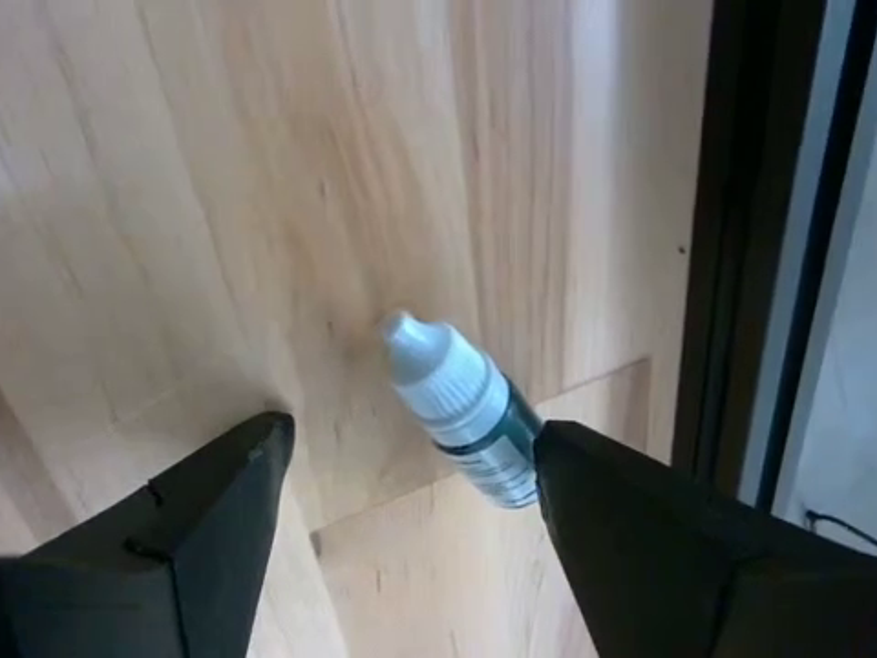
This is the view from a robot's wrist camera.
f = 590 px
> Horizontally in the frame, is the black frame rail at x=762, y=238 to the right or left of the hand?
right
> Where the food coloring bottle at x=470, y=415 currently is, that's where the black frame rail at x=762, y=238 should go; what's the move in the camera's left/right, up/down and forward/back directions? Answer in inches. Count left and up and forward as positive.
+2.3, -1.2, -0.6
